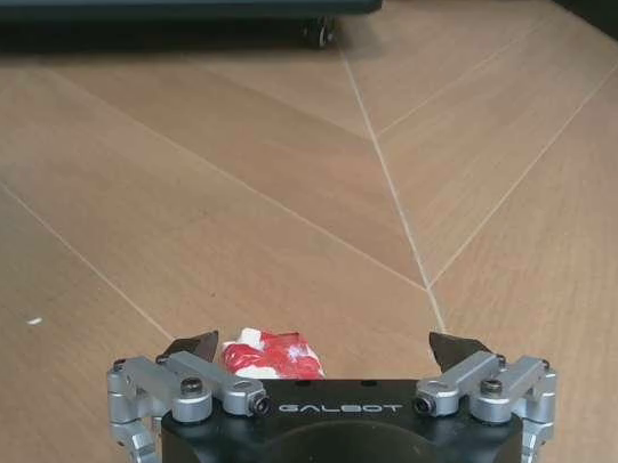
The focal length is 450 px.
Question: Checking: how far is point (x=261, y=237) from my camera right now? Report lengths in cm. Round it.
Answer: about 34 cm

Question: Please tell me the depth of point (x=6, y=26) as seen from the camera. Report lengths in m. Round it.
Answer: about 0.64 m

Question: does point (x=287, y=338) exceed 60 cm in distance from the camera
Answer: no

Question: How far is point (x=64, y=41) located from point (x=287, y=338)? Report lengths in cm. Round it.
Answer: about 59 cm

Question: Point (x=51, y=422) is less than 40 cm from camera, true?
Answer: yes

